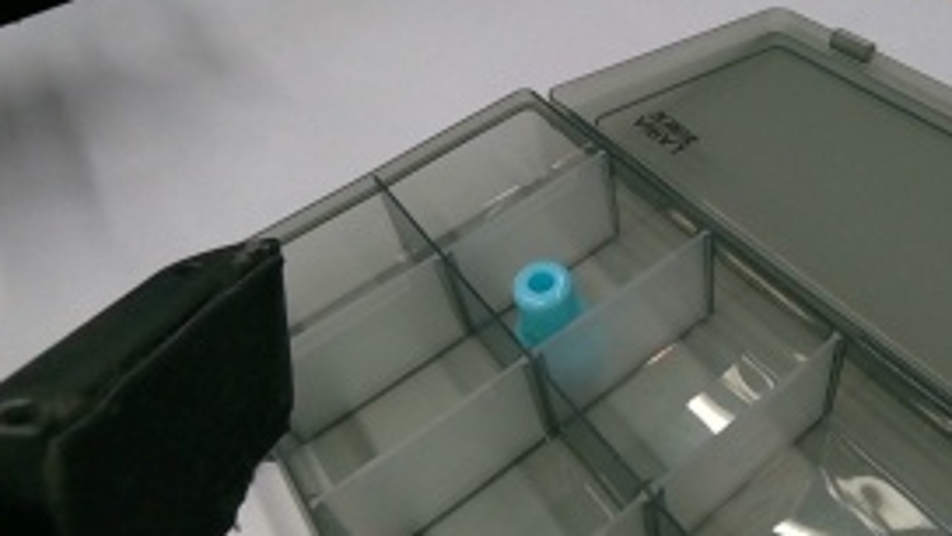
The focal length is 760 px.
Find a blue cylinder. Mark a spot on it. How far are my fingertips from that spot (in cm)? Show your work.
Where the fingertips would meet: pixel (643, 251), depth: about 11.2 cm
Blue cylinder: pixel (547, 299), depth: about 21.6 cm
Forward = object depth - fingertip depth = 21.6 - 11.2 = 10.4 cm
Right of the fingertips: about -1.9 cm
Down from the fingertips: about 2.0 cm
Distance = sqrt(forward^2 + right^2 + down^2) = sqrt(10.4^2 + (-1.9)^2 + 2.0^2) = 10.8 cm
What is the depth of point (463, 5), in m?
0.415
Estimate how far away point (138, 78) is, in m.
0.407
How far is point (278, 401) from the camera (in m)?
0.083
